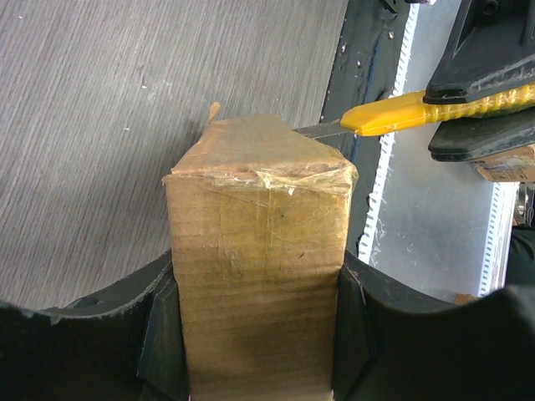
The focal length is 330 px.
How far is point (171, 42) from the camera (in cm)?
25.3
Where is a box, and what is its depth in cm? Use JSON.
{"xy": [513, 164], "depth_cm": 51.9}
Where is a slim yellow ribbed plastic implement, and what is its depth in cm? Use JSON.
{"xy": [404, 112], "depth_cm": 11.5}
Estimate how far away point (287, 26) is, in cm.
32.2
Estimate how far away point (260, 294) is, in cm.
9.9
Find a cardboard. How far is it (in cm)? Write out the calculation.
Location: (259, 194)
Edge pixels: (173, 258), (343, 258)
Apparent size = 343 − 173 = 170 px
True size ≈ 5.1 cm
Distance from the camera = focal length × true size / apparent size = 330 × 5.1 / 170 = 9.9 cm
